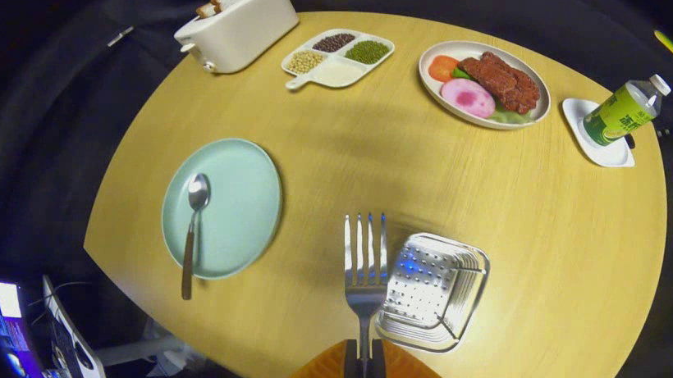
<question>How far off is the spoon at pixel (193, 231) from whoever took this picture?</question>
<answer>It's roughly 0.338 meters from the lens.</answer>
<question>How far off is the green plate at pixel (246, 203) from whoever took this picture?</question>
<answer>It's roughly 0.344 meters from the lens.</answer>
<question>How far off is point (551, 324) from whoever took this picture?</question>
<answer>It's roughly 0.205 meters from the lens.</answer>
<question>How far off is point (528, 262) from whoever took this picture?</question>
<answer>It's roughly 0.243 meters from the lens.</answer>
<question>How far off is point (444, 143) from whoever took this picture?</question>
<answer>It's roughly 0.324 meters from the lens.</answer>
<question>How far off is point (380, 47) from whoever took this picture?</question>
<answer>It's roughly 0.397 meters from the lens.</answer>
